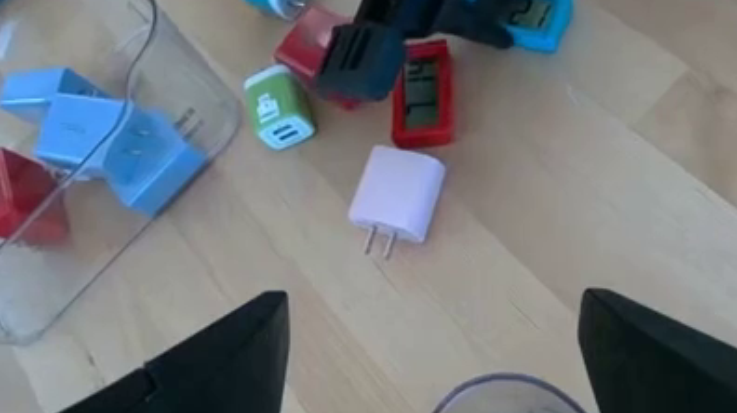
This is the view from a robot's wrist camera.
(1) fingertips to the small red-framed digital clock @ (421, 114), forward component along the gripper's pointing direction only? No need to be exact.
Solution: ~10 inches
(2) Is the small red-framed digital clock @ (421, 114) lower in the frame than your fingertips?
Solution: no
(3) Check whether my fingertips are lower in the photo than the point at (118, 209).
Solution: yes
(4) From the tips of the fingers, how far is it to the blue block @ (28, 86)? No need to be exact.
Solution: ~16 inches
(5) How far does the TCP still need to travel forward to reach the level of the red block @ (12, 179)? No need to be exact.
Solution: ~11 inches
